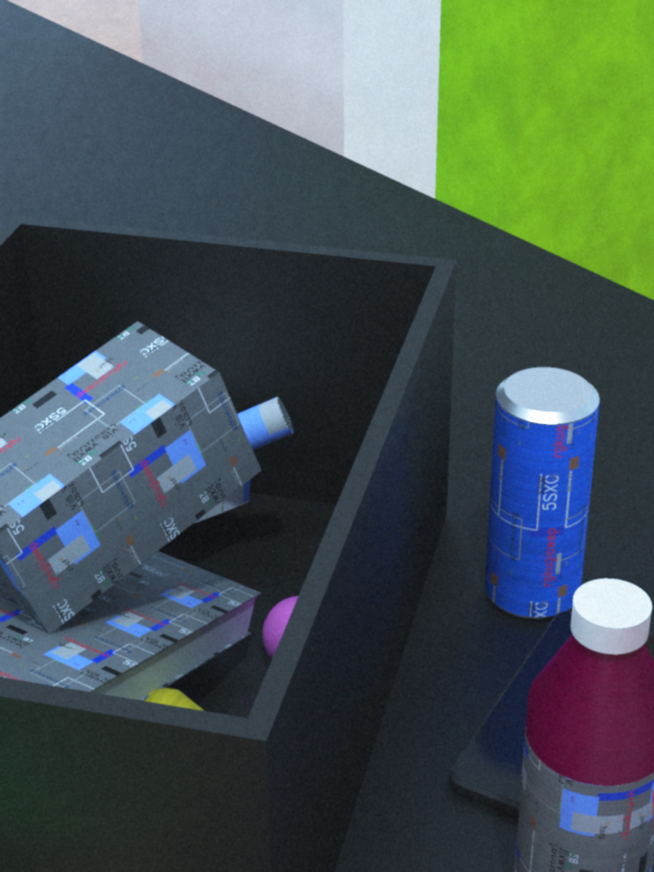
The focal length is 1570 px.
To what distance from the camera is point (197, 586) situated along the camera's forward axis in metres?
0.798

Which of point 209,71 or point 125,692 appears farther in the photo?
point 209,71

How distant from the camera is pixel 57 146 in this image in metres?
1.432

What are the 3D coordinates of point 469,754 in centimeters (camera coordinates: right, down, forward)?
(6.9, 15.5, 76.3)

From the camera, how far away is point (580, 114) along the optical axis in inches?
75.61

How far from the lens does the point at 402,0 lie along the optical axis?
1682mm

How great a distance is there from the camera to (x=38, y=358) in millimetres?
945

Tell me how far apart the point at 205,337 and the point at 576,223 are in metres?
1.186

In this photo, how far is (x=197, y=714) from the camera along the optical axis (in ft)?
1.822

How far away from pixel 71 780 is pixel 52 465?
0.161 m

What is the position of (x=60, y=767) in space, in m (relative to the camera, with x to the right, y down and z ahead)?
(-0.098, 0.122, 0.577)

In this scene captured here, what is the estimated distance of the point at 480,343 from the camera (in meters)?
1.119

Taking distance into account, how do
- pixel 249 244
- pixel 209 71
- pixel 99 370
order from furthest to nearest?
pixel 209 71 > pixel 249 244 > pixel 99 370

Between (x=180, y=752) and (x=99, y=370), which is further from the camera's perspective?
(x=99, y=370)

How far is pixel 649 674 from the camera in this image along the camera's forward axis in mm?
613

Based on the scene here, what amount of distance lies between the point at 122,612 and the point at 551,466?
0.230 m

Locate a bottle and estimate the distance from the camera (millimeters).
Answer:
(592, 742), 609 millimeters

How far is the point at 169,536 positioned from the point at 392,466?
0.358 feet
